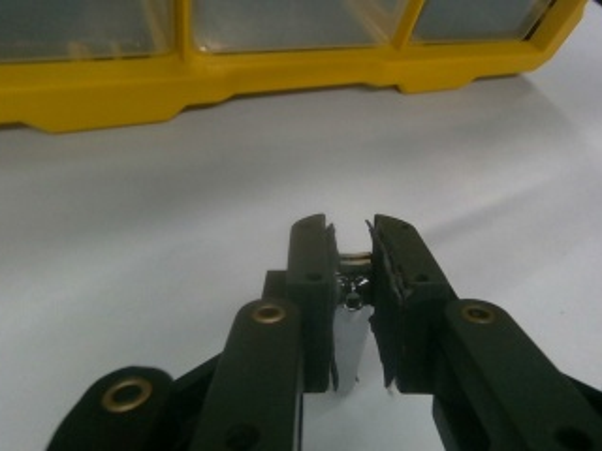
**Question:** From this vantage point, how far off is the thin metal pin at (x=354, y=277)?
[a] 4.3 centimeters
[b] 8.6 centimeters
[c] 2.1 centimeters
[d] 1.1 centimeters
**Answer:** [b] 8.6 centimeters

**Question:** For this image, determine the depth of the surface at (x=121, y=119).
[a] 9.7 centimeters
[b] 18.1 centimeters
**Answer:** [b] 18.1 centimeters

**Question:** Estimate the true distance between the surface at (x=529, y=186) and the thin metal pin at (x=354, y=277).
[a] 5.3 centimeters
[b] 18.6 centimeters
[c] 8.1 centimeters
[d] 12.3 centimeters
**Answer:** [b] 18.6 centimeters

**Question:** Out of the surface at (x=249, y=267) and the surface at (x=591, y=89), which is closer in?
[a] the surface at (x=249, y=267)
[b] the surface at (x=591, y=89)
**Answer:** [a] the surface at (x=249, y=267)

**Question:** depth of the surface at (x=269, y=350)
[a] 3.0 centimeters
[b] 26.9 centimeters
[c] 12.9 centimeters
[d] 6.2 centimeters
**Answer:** [d] 6.2 centimeters

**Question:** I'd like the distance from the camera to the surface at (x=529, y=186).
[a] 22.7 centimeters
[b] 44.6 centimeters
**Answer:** [a] 22.7 centimeters

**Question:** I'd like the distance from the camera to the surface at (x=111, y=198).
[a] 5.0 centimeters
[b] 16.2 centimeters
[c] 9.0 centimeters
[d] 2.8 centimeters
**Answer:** [b] 16.2 centimeters

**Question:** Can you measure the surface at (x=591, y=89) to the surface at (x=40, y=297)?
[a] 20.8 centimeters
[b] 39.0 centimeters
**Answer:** [b] 39.0 centimeters

